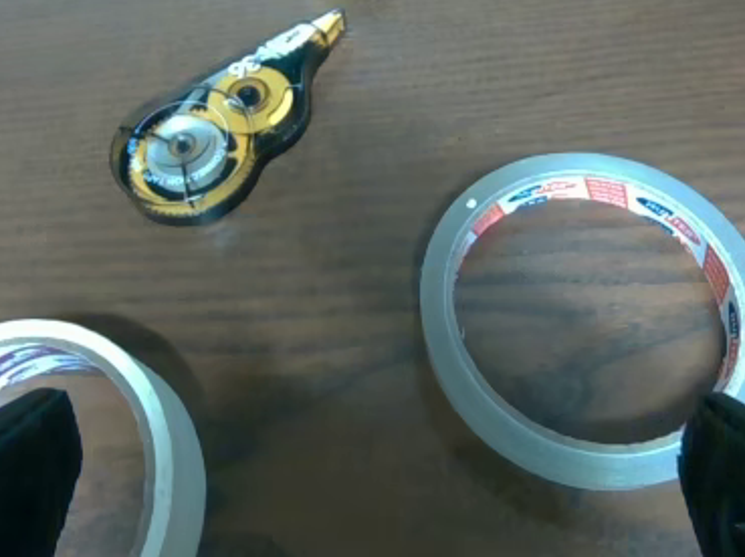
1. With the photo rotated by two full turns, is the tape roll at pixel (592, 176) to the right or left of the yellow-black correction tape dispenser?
right
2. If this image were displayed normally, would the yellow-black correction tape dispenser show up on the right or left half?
left
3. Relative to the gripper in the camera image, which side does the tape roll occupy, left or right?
right
